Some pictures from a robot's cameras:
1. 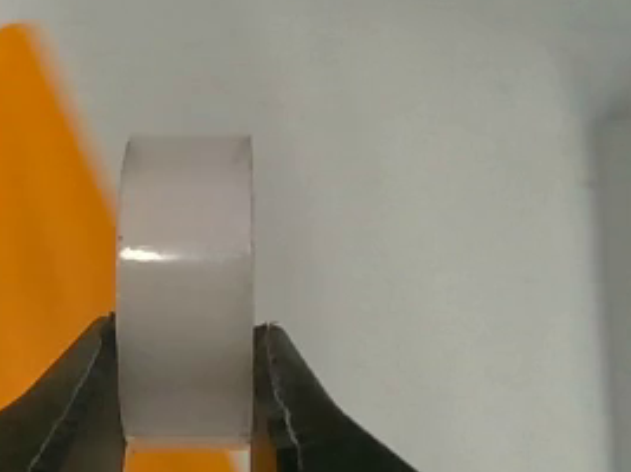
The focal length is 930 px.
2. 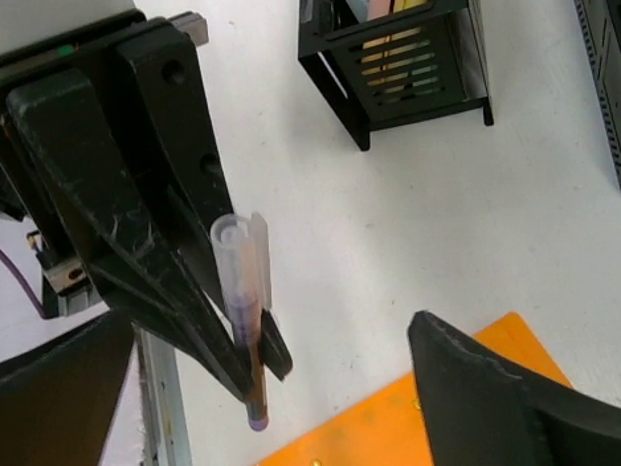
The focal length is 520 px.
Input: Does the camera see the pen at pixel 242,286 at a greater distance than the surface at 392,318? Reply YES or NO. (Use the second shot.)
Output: NO
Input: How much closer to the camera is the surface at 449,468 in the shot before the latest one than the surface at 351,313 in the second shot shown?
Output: 62 mm
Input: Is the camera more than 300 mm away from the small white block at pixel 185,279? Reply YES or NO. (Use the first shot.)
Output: NO
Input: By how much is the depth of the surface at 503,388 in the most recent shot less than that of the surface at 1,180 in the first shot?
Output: 194 mm
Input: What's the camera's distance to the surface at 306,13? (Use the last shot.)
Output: 350 mm
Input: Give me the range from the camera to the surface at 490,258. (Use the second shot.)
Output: 374 mm
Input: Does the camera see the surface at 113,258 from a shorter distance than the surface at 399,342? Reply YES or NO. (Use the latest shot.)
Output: YES
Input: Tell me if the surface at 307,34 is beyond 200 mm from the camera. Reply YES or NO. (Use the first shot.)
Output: YES
